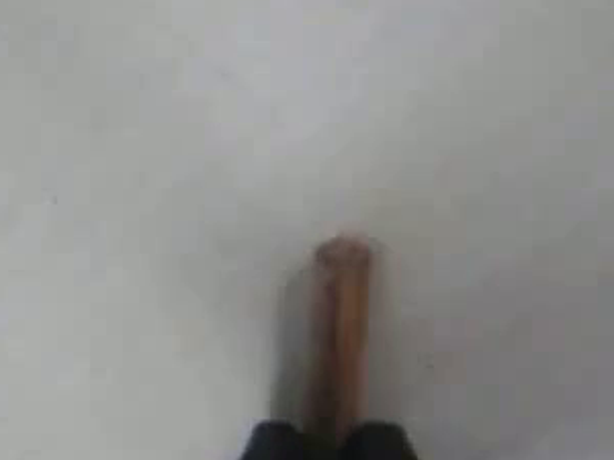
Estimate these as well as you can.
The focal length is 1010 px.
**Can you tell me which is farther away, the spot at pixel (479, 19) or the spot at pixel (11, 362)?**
The spot at pixel (11, 362).

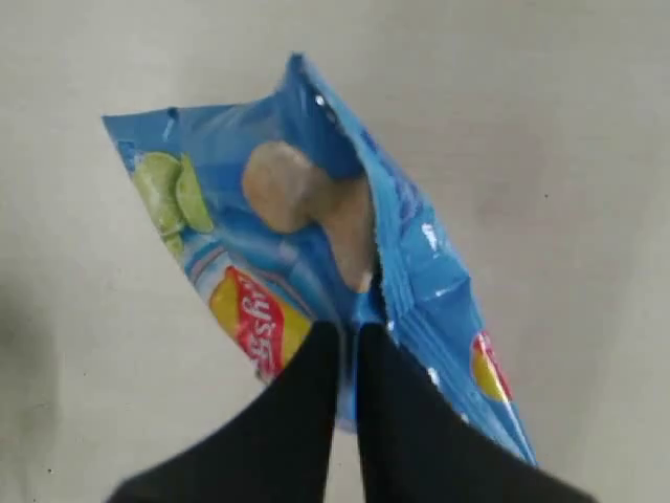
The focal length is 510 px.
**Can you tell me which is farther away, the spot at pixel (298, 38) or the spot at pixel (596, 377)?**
The spot at pixel (596, 377).

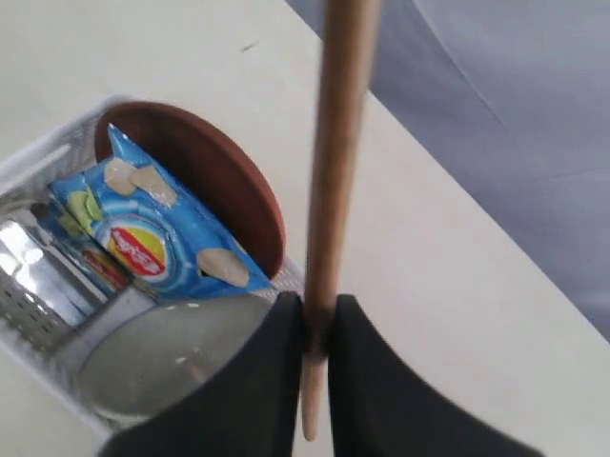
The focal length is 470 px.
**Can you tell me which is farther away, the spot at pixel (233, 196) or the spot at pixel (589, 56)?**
The spot at pixel (589, 56).

